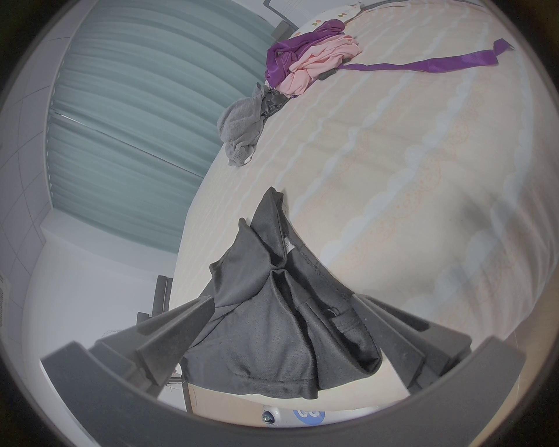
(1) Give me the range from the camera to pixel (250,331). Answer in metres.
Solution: Around 0.154 metres
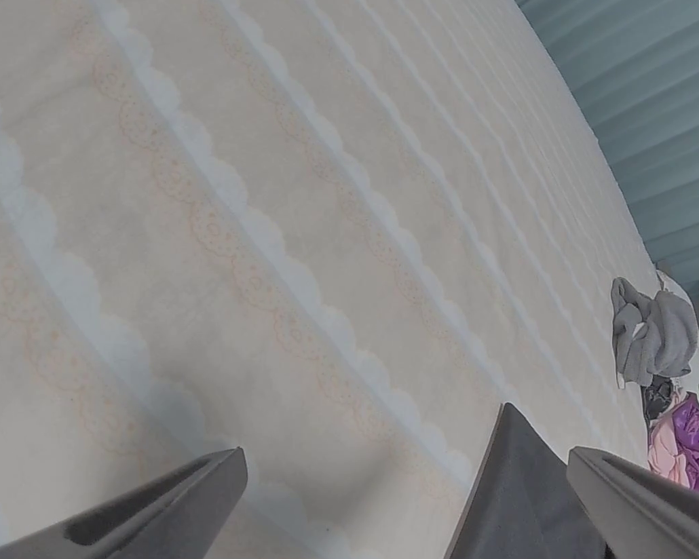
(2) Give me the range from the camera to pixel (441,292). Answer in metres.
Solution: Around 0.225 metres
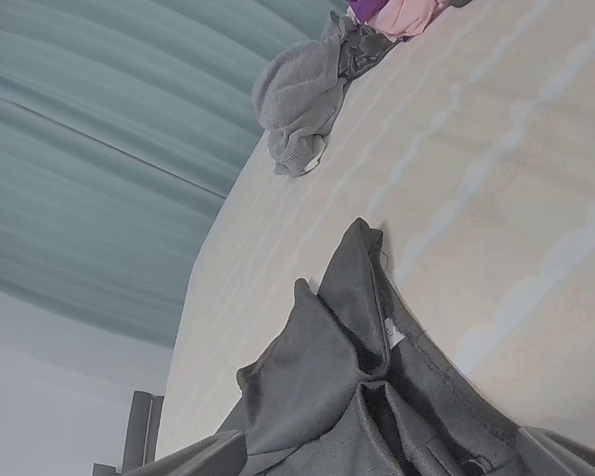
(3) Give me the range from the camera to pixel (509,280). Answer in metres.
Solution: Around 0.108 metres
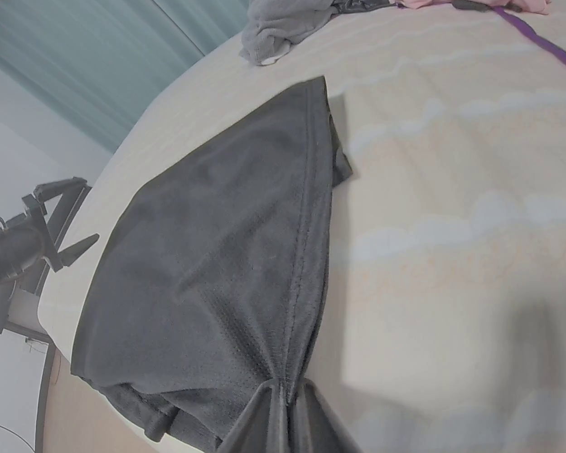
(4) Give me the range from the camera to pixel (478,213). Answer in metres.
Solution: Around 0.084 metres
